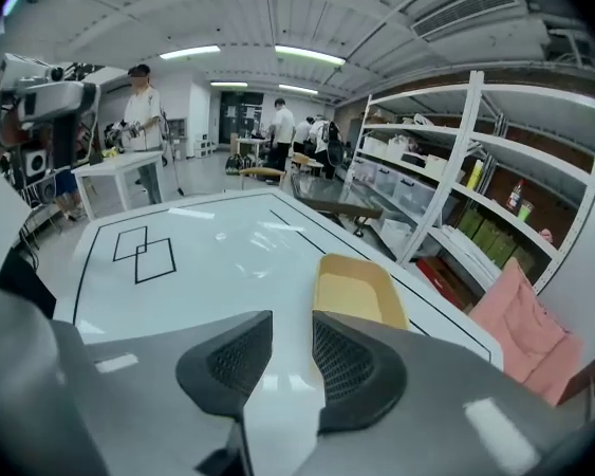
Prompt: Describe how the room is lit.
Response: The room is brightly lit by long tube-shaped lights on the ceiling.

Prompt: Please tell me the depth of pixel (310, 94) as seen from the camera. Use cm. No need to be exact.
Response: 472 centimetres

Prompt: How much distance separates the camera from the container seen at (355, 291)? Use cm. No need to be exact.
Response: 27 centimetres

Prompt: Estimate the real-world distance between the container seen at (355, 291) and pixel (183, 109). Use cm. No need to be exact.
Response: 597 centimetres

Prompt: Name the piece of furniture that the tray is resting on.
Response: a white table

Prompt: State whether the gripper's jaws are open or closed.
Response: The gripper's jaws are open, with a gap between them.

